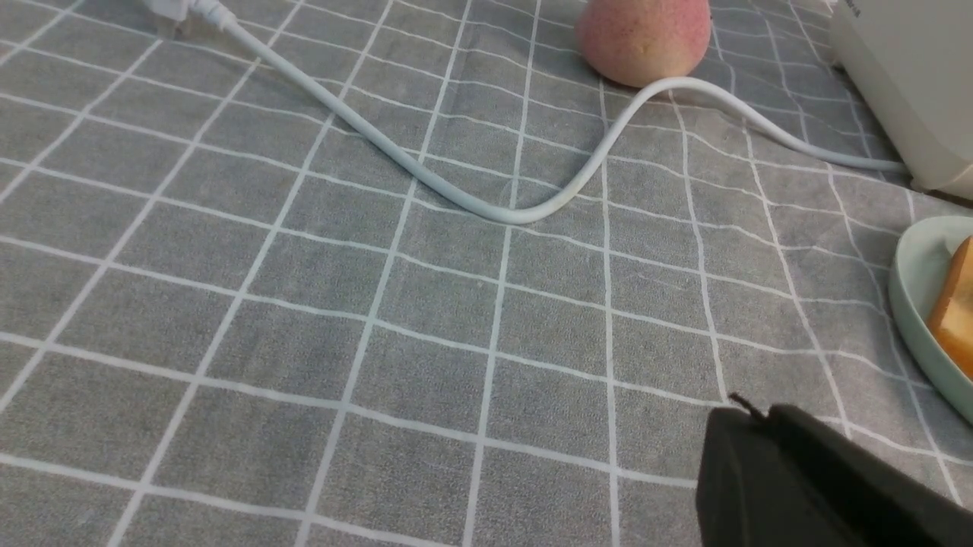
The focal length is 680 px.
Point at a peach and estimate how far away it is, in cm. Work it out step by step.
Location: (643, 38)
Endpoints: (578, 44), (708, 44)
Size in pixels = 708 - 578 = 130 px
True size ~ 7.6 cm
Depth = focal length * true size / size in pixels = 680 * 7.6 / 130 = 39.8 cm
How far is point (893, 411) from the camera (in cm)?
28.6
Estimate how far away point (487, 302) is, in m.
0.275
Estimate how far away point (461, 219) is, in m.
0.306
